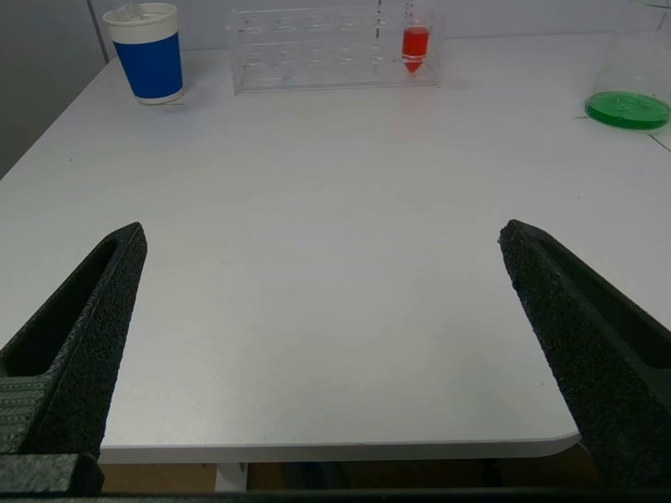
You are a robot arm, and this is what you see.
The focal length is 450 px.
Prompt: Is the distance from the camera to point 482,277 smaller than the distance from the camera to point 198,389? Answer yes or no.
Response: No.

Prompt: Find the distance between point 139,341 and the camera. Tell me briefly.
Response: Point 139,341 appears at a camera distance of 25.5 centimeters.

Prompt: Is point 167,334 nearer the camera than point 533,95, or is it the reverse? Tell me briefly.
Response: Of point 167,334 and point 533,95, the one in front from the camera's view is point 167,334.

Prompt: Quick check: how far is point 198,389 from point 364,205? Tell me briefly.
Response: Measured point to point, point 198,389 and point 364,205 are 19.1 centimeters apart.

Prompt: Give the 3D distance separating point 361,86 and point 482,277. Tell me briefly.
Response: Straight-line distance, point 361,86 to point 482,277: 32.6 centimeters.

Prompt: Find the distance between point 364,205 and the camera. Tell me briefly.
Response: From the viewpoint of this photo, point 364,205 is 35.8 centimeters away.

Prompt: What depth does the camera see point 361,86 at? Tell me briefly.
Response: Point 361,86 sits 53.8 centimeters from the camera.

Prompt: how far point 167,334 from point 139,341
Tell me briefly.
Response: A string stretched from point 167,334 to point 139,341 would measure 1.6 centimeters.

